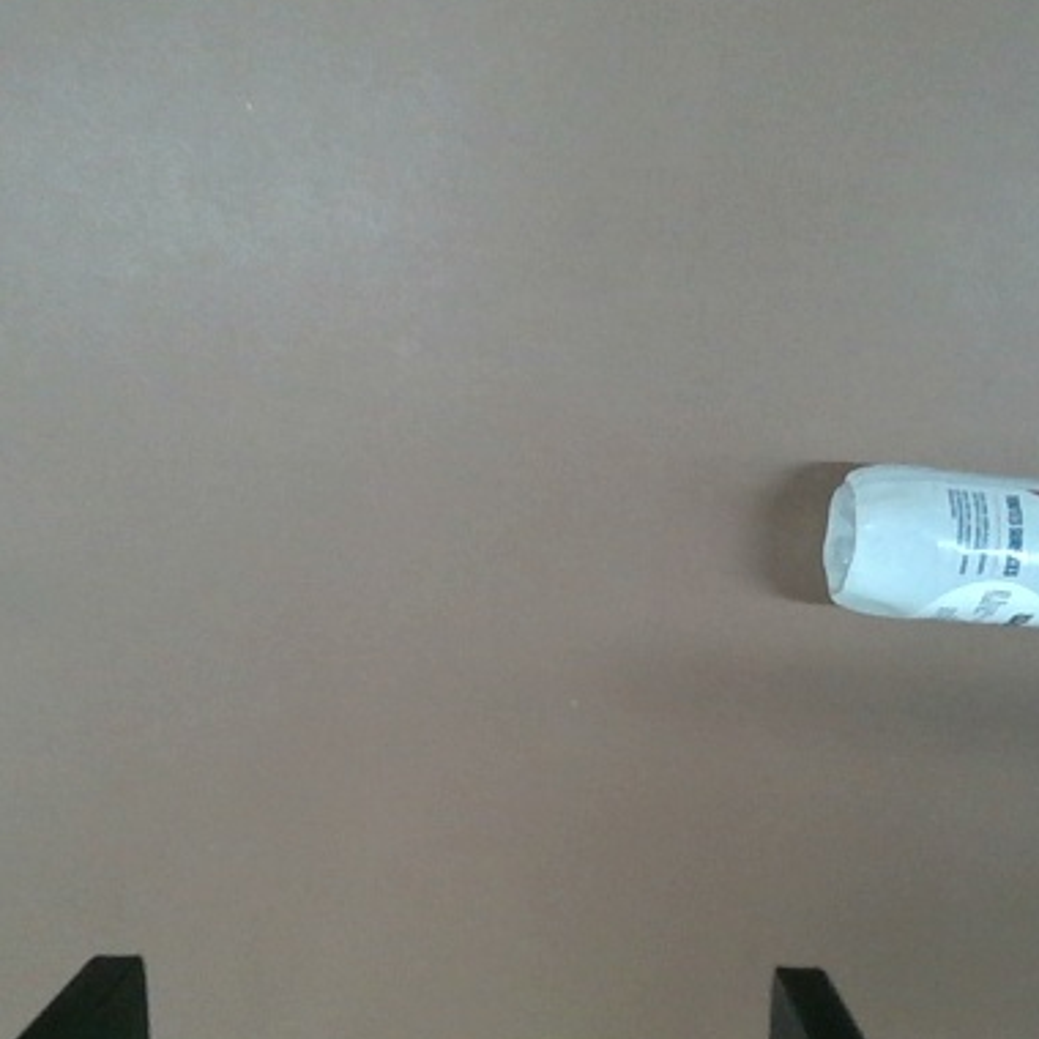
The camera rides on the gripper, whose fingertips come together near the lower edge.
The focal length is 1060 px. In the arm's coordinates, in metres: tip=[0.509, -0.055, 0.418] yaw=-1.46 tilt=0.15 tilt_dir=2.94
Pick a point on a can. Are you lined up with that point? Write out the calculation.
Can: pixel (922, 545)
Where the gripper would land: (545, 560)
Gap right in the image ≈ 0.179 m
Gap up in the image ≈ 0.017 m
Image right, in the arm's axes = (cos(yaw), sin(yaw)) = (cos(-1.46), sin(-1.46)) = (0.111, -0.994)
Image up, in the arm's axes = (-sin(yaw), cos(yaw)) = (0.994, 0.111)
Move = gap right · image right + gap up · image up = 0.179 · (0.111, -0.994) + 0.017 · (0.994, 0.111) = (0.037, -0.176) m
Target = tip + move = (0.509, -0.055) + (0.037, -0.176) = (0.546, -0.231) m
Distance to move = √(0.037² + (-0.176)²) = 0.180 m
Lined up (within 0.02 m)? 0.180 ≥ 0.02, so no
